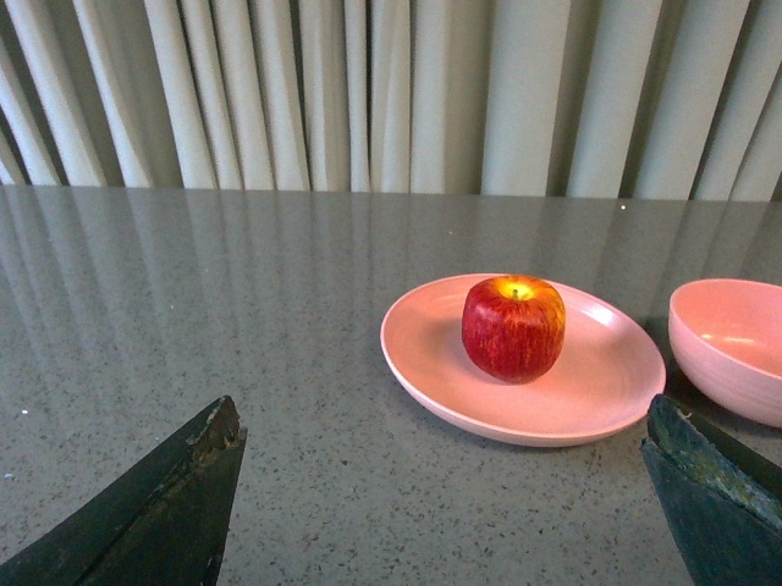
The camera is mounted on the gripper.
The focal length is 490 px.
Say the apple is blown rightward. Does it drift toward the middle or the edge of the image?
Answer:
the edge
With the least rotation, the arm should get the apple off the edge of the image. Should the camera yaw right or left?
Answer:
left
